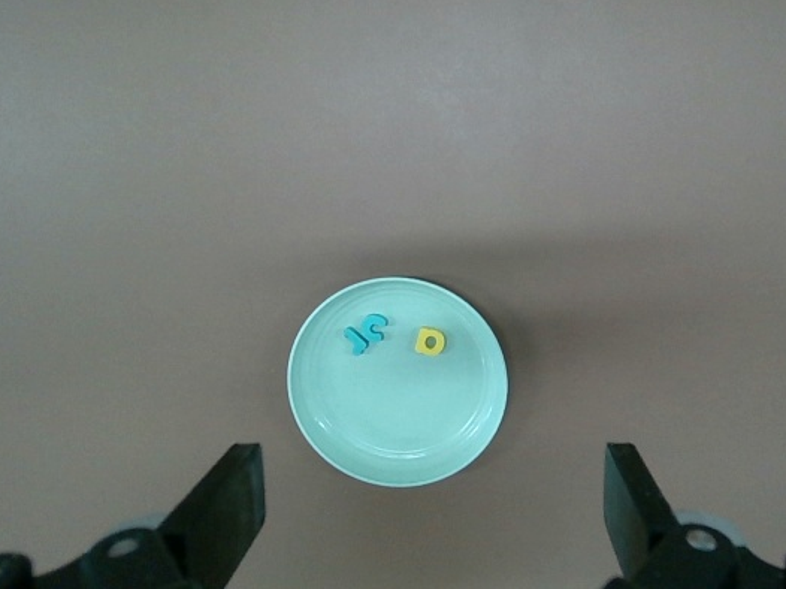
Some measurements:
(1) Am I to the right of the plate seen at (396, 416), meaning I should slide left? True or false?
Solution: true
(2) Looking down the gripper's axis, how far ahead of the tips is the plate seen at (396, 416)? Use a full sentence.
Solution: Along the gripper's pointing direction, the plate seen at (396, 416) lies ahead of the fingertips by 0.368 metres.
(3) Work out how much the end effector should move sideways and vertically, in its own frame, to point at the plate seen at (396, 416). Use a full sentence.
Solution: The sideways and vertical offset from the gripper's axis to the plate seen at (396, 416) is 0.061 metres to the left and 0.139 metres down.
